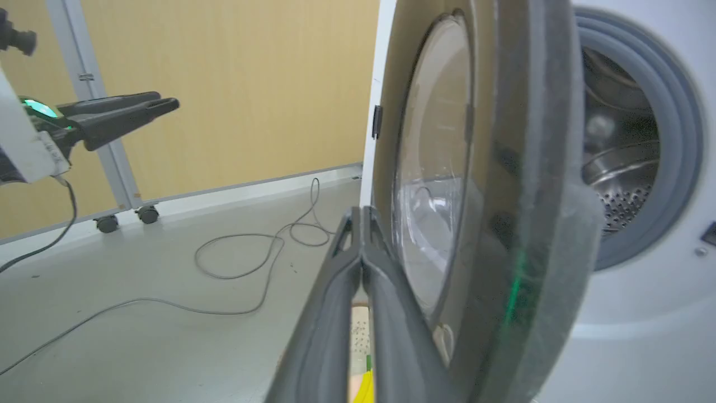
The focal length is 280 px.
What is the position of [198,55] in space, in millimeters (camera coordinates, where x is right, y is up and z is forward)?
(-486, 444, 829)

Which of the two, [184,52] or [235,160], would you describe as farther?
[235,160]

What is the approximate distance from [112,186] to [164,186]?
148 mm

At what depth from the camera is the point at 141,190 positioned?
902 mm

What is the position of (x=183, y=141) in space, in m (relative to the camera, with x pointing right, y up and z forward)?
(-0.579, 0.194, 0.908)

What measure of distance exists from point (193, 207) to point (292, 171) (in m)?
0.401

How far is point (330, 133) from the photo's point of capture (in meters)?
1.203

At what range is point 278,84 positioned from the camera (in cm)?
99.6

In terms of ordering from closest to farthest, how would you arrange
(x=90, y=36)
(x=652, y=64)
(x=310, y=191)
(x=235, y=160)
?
(x=652, y=64) < (x=90, y=36) < (x=235, y=160) < (x=310, y=191)

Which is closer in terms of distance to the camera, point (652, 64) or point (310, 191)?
point (652, 64)

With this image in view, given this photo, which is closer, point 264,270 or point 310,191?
point 264,270

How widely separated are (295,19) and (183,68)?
397 millimetres

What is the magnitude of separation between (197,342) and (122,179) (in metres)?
0.628

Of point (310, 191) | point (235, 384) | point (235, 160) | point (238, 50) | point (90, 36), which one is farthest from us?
point (310, 191)

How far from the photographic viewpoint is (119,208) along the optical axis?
2.979 ft

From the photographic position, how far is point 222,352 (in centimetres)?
58.8

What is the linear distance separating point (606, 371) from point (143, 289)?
37.83 inches

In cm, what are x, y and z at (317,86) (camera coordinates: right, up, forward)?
(-15.4, 44.5, 107.6)

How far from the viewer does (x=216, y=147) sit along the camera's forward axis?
973 millimetres

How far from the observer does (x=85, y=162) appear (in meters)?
0.811

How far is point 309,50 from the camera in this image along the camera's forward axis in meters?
1.000

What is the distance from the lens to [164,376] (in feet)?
1.744

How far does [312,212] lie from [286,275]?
0.342 meters
